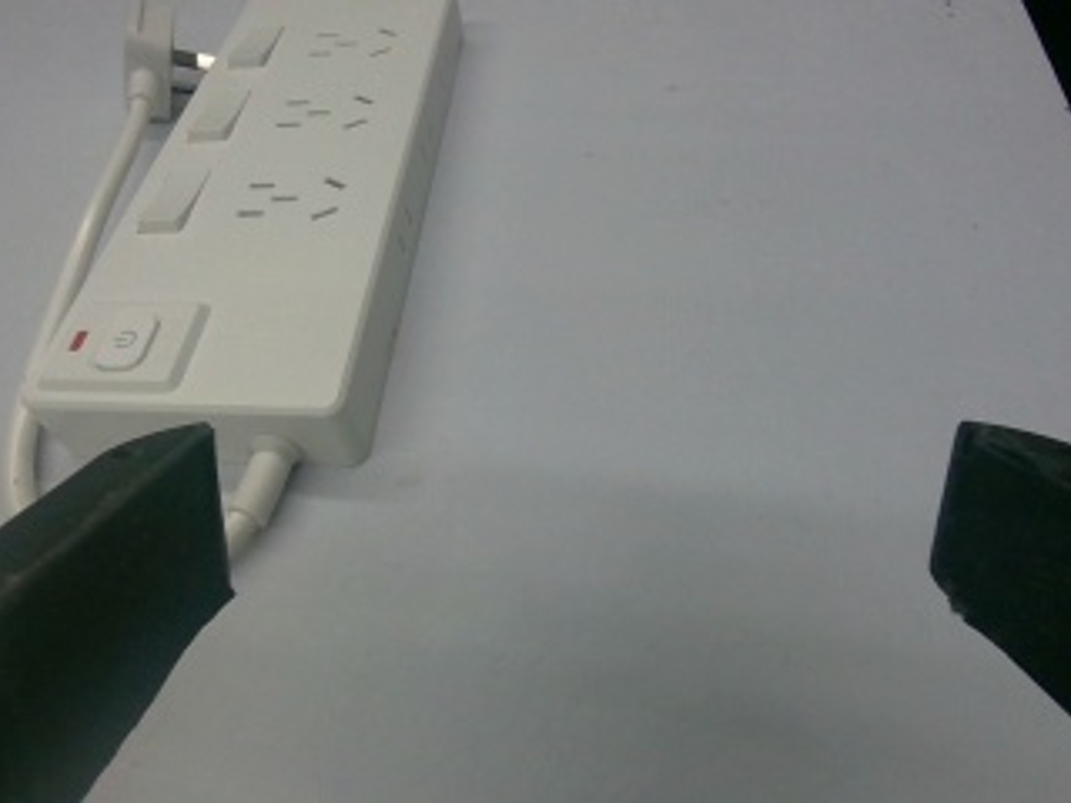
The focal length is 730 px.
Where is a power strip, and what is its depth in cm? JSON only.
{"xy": [229, 326], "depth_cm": 19.2}
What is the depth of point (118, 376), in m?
0.18
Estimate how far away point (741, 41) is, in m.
0.29
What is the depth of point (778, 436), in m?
0.19
